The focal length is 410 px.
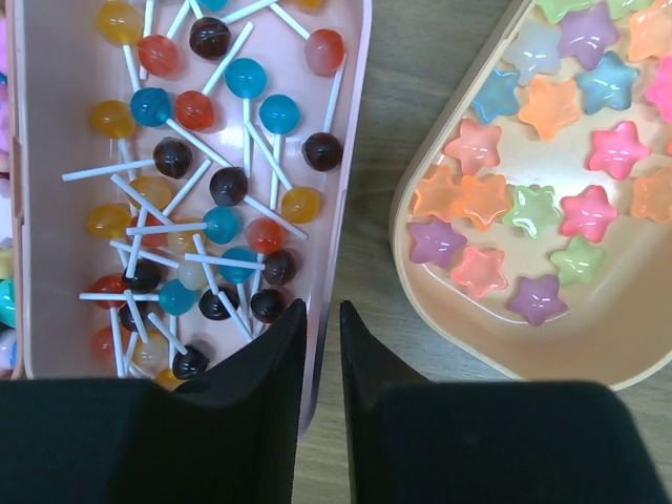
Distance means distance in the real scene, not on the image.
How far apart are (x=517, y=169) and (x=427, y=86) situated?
0.158 feet

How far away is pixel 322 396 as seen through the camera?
186 millimetres

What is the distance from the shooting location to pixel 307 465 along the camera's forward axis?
194 millimetres

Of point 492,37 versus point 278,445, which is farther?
point 492,37

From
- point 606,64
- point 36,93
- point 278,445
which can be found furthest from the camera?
point 606,64

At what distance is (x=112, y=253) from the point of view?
0.539ft

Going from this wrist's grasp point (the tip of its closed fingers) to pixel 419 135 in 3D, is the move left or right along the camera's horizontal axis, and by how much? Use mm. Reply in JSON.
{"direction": "right", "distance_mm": 38}

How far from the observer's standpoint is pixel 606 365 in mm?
142

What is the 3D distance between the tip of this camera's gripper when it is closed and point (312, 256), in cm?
2.5

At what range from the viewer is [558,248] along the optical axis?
0.552ft

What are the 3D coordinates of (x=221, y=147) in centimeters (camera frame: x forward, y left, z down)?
(15.8, 4.5, -4.2)

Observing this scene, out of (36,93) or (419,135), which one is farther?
(419,135)

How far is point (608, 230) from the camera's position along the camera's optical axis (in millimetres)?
166

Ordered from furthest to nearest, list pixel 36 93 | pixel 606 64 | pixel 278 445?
pixel 606 64
pixel 36 93
pixel 278 445

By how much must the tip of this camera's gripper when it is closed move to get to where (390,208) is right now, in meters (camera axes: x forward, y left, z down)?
(0.019, -0.027, -0.038)

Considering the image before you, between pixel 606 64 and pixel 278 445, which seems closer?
pixel 278 445

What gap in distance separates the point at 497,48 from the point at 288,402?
5.47 inches

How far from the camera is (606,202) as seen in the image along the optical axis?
162 mm

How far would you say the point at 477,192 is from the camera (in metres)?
0.159

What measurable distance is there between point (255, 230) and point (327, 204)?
0.029 meters

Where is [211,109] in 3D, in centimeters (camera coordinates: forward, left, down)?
(15.0, 4.7, -5.4)

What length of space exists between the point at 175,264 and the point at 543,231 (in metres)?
0.149

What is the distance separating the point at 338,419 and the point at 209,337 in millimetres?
70

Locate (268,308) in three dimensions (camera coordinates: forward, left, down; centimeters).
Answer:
(16.1, 2.8, 2.0)

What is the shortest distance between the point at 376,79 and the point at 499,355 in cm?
11.4

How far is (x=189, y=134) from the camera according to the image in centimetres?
15.4

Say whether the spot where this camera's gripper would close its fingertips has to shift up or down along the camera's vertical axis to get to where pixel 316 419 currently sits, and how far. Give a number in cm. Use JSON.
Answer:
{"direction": "down", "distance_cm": 5.6}
